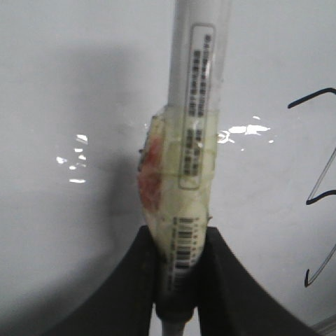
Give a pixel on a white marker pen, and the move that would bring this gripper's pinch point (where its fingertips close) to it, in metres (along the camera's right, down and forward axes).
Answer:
[193,105], offset (0.003, -0.044, -0.032)

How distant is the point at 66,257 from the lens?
0.13m

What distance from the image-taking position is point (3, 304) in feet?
0.42

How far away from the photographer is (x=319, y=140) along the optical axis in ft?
0.59

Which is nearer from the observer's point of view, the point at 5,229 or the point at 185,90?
the point at 185,90

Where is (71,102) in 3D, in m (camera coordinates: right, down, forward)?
(-0.034, -0.023, 0.124)

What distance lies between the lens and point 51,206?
0.417ft

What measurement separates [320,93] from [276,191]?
0.06 metres

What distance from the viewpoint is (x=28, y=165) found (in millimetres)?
121

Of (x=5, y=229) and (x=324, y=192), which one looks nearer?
(x=5, y=229)

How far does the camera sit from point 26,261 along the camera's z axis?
12.7 cm

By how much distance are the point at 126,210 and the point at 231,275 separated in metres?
0.06

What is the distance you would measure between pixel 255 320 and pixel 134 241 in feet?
0.14

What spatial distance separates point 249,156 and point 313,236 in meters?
0.07

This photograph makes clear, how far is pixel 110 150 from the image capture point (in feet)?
0.43

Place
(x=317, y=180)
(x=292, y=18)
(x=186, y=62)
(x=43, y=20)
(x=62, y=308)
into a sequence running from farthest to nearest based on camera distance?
1. (x=317, y=180)
2. (x=292, y=18)
3. (x=62, y=308)
4. (x=43, y=20)
5. (x=186, y=62)

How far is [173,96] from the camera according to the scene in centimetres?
8.6

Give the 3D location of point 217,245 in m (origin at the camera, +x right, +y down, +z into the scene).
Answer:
(0.014, 0.022, 0.099)
